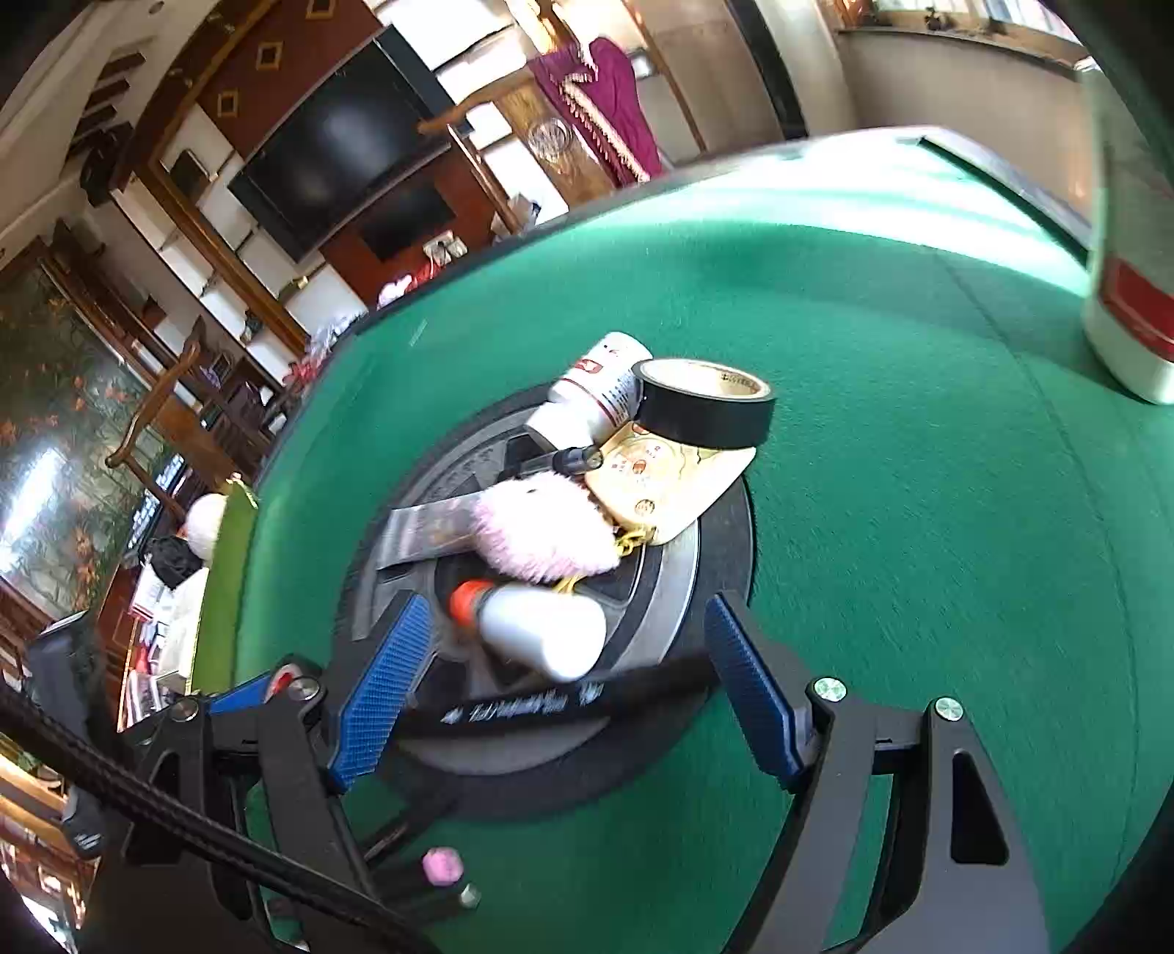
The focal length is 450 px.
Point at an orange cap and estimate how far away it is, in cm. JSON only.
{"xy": [462, 604], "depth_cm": 16.8}
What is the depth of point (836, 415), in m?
0.158
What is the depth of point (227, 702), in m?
0.185
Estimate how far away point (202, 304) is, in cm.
204.9
